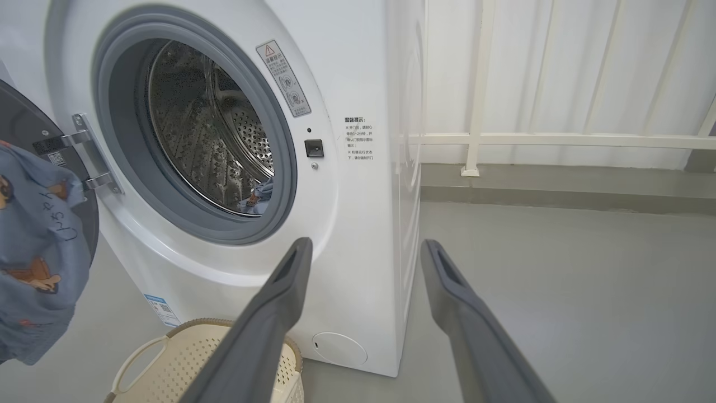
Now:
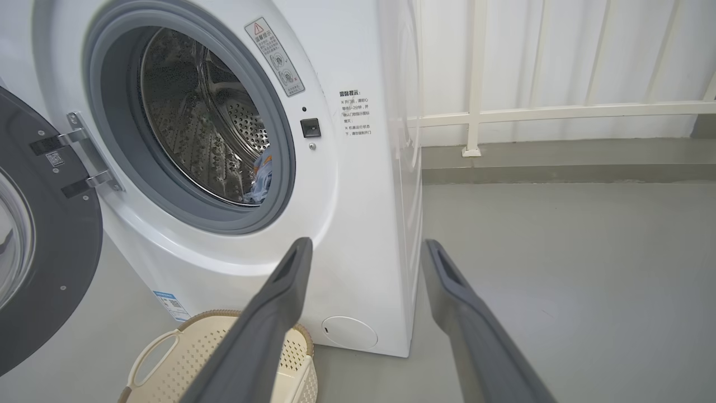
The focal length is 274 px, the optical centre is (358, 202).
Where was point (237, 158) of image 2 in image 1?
[238, 165]
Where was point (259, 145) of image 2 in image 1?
[261, 153]
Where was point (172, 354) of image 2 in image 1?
[159, 361]
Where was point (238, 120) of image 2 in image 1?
[242, 127]
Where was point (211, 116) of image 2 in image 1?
[215, 122]
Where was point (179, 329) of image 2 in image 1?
[167, 335]
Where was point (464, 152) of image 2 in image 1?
[463, 171]
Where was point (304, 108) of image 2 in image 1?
[309, 129]
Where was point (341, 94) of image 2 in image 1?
[346, 120]
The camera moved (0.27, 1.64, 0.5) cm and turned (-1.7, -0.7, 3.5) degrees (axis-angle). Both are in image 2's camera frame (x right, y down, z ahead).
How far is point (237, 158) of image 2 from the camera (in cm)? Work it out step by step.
In image 1: (238, 165)
Lens distortion: small
Without the rotation = (238, 165) rotated by (1.7, 0.7, -3.5) degrees = (239, 164)
Shift in y = 164 − 158 = 6 px, too small to triangulate
Estimated depth ≈ 67.0 cm
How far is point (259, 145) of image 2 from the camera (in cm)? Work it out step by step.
In image 1: (261, 153)
Lens distortion: small
Without the rotation = (261, 153) rotated by (1.7, 0.7, -3.5) degrees = (261, 151)
Shift in y = 151 − 145 = 6 px, too small to triangulate
Estimated depth ≈ 67.1 cm
